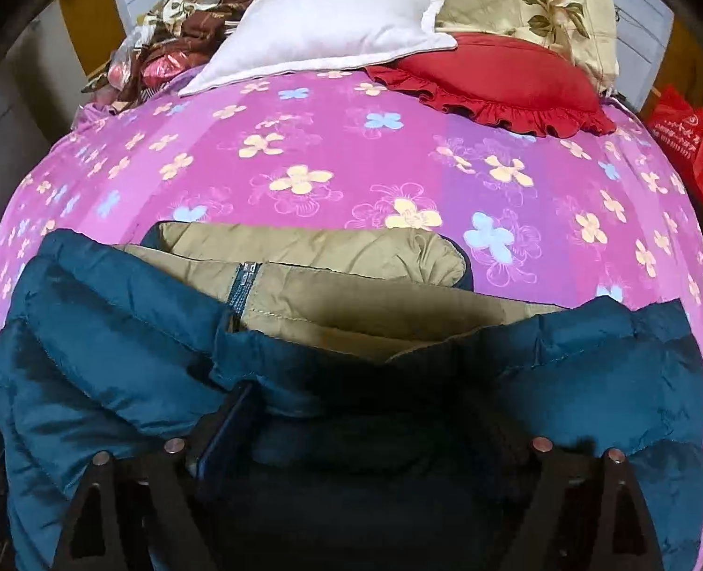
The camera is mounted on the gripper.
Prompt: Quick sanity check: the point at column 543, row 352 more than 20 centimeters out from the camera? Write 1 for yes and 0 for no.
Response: 0

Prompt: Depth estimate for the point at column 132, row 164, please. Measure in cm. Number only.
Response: 25.7

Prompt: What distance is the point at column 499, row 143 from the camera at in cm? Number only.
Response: 23.3

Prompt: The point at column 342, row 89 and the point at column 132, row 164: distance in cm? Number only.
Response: 27.0

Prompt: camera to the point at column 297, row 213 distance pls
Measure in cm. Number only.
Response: 19.1

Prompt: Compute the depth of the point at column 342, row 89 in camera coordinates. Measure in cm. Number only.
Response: 29.0

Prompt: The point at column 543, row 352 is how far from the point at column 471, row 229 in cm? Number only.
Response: 9.9

